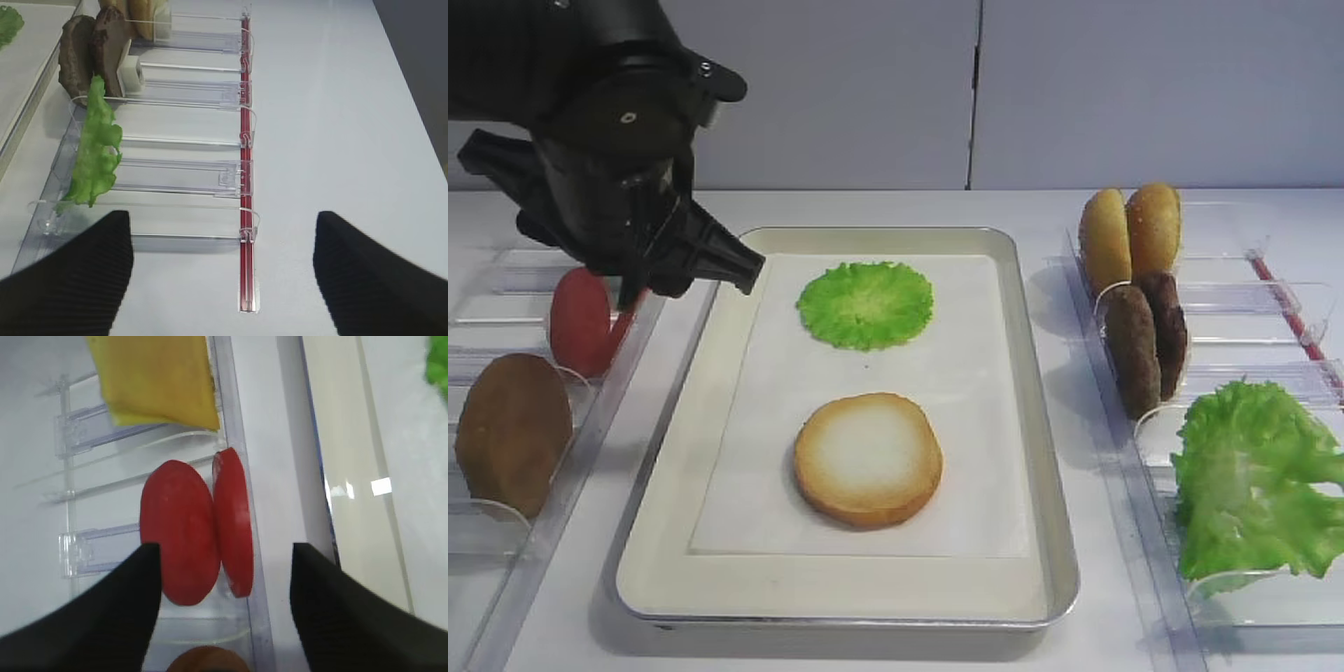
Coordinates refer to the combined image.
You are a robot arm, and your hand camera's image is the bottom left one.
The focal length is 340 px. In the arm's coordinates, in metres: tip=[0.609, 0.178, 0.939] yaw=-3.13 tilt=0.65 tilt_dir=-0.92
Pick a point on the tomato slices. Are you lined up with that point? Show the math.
Tomato slices: at (196, 532)
Spot straight below the gripper: (296, 551)
Gap right in the image: about -0.052 m
Gap up in the image: about 0.013 m
Image right, in the arm's axes = (cos(yaw), sin(yaw)) = (cos(-3.13), sin(-3.13)) = (-1.000, -0.012)
Image up, in the arm's axes = (-sin(yaw), cos(yaw)) = (0.012, -1.000)
Move = gap right * image right + gap up * image up = -0.052 * (-1.000, -0.012) + 0.013 * (0.012, -1.000) = (0.052, -0.012) m
Target = tip + move = (0.609, 0.178) + (0.052, -0.012) = (0.661, 0.166) m
Length of the move = sqrt(0.052^2 + (-0.012)^2) = 0.053 m
Lined up (within 0.02 m)? 0.053 >= 0.02, so no
